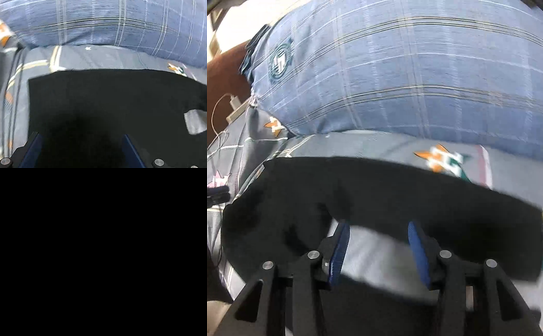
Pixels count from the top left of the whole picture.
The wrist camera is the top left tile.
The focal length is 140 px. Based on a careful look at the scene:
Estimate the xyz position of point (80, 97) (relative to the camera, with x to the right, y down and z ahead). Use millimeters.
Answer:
(-35, 21, 209)

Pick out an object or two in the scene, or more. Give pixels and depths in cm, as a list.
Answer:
- big blue plaid pillow (105, 2): 30.3 cm

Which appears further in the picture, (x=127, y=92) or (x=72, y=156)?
(x=127, y=92)

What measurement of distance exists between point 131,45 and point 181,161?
0.34 metres

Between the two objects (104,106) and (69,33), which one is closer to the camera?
(104,106)

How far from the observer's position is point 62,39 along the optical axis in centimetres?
33.3

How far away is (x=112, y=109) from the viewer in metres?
0.21

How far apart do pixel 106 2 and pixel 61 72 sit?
21.9 centimetres

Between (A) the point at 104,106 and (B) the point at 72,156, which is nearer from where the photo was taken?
(B) the point at 72,156

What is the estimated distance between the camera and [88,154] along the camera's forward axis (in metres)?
0.15

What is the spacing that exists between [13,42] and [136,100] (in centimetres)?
30.6

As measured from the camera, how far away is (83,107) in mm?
198

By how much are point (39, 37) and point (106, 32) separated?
0.581ft

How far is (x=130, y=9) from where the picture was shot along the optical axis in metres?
0.33

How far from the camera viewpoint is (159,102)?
0.790 feet

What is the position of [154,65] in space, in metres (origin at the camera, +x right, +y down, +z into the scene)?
(0.147, -0.055, 0.367)

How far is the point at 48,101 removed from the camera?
0.629ft

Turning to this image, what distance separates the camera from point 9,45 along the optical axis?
259mm
